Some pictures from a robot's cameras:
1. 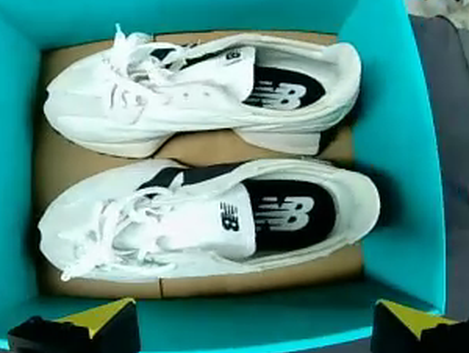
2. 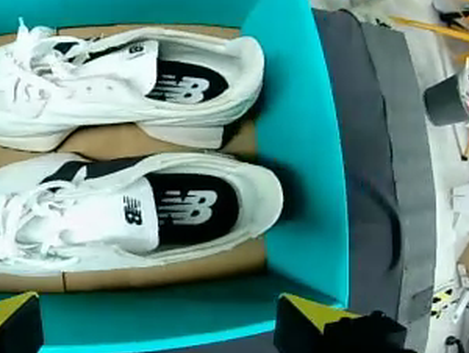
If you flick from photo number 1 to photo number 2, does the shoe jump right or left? left
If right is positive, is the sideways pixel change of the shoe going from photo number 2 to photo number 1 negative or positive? positive
